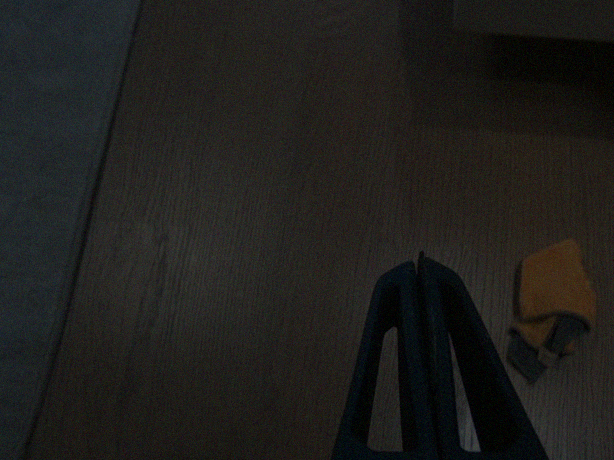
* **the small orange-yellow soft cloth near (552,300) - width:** 4.0 inches.
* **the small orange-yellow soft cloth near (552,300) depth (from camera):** 26.0 inches.
